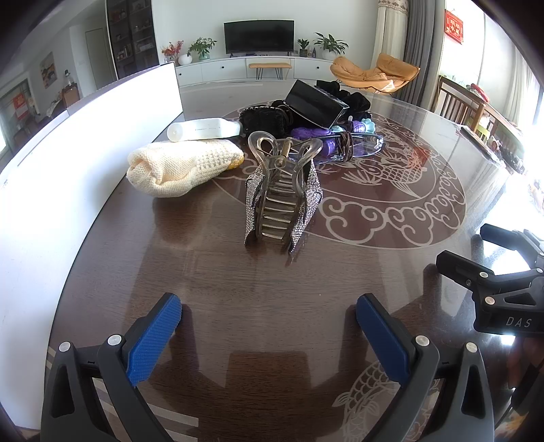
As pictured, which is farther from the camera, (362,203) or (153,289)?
(362,203)

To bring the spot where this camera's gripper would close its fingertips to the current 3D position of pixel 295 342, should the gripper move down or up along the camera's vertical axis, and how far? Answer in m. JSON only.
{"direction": "down", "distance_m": 0.020}

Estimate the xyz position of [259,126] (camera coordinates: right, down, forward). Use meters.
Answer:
(-0.007, -0.112, 0.195)

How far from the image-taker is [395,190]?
17.0 centimetres

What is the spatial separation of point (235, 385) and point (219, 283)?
0.059 metres

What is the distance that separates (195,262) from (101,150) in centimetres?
15.1

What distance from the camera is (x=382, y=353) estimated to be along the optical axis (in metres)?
0.068

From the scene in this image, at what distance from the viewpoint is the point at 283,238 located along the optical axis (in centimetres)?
13.2

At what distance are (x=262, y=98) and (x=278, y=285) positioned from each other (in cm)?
34.4

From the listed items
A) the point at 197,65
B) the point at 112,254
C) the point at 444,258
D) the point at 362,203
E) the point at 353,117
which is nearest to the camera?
the point at 444,258

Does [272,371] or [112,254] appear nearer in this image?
[272,371]

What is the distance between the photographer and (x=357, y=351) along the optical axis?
9.3 cm

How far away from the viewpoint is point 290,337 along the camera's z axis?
10.0 cm

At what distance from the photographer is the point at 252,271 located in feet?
0.407

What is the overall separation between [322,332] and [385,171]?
17.4 centimetres

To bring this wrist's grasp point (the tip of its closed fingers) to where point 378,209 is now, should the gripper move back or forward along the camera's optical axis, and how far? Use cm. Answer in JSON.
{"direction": "forward", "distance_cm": 2.4}

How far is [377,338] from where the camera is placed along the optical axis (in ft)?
0.249

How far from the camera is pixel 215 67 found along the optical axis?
6.559 ft

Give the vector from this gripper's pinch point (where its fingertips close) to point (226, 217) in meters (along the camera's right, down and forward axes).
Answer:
(-0.028, -0.048, 0.019)

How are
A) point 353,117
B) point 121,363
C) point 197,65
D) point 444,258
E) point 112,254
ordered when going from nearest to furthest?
point 121,363
point 444,258
point 112,254
point 353,117
point 197,65

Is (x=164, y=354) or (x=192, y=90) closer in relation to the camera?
(x=164, y=354)

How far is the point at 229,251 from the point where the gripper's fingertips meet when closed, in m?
0.034

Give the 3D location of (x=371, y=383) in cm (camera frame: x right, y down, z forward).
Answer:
(5.6, 7.8, 8.0)

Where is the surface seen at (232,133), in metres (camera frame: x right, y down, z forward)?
(-0.030, -0.091, 0.170)

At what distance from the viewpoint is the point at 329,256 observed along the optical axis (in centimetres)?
13.0

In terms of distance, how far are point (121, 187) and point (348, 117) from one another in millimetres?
267

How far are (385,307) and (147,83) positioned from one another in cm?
33.5
